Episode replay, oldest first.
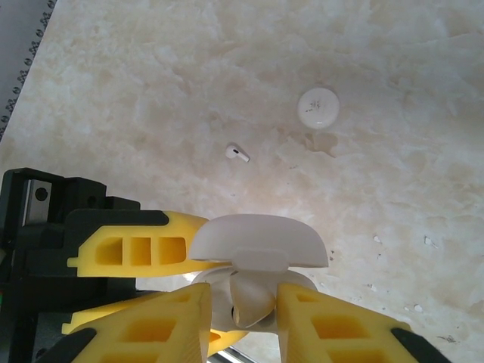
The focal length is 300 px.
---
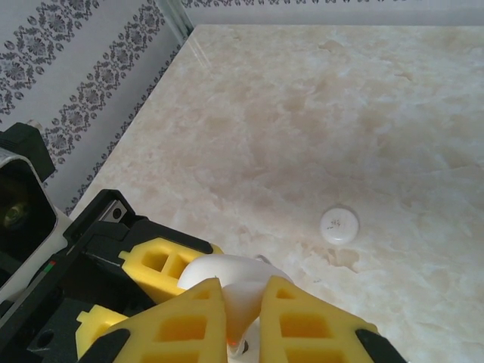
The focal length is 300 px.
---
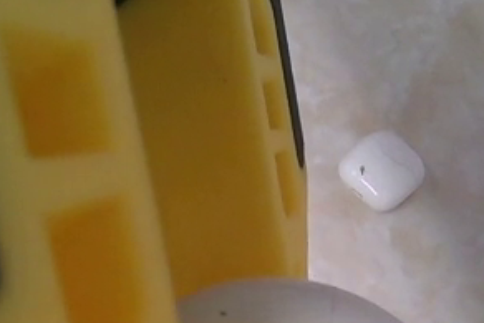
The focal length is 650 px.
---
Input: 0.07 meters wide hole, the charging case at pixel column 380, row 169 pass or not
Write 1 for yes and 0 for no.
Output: 1
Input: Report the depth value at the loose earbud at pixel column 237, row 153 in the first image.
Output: About 0.384 meters.
